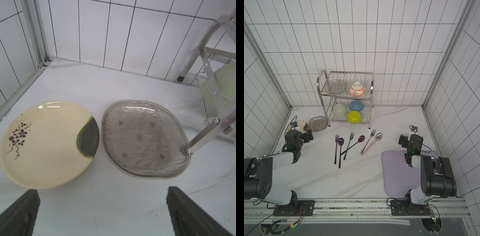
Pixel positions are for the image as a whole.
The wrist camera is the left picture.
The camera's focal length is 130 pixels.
closest to cam between the table near <86, 204> and the cream plate near <45, 147>?
A: the table
B: the cream plate
Answer: A: the table
Judging from the image, how far is the surface at <98, 77> from the cream plate near <45, 147>?
A: 110 mm
B: 226 mm
C: 158 mm
D: 77 mm
Answer: B: 226 mm
Estimate, in the real 3D scene, the distance from the surface at <201, 175> to the table near <86, 204>.
A: 183 mm
B: 340 mm
Answer: A: 183 mm
Which is closer to the camera if you compare the surface at <201, 175> and the surface at <98, 77>?
A: the surface at <98, 77>
B: the surface at <201, 175>
Answer: B: the surface at <201, 175>
Can you tell how far the surface at <148, 187> is from the camera?
A: 201 mm
B: 139 mm
Answer: A: 201 mm
Which is farther out, the surface at <124, 60> or the surface at <137, 139>?
A: the surface at <137, 139>
B: the surface at <124, 60>
Answer: B: the surface at <124, 60>
The surface at <47, 78> to the surface at <137, 139>, how far?
A: 803 mm
B: 263 mm
C: 460 mm
D: 150 mm
Answer: B: 263 mm
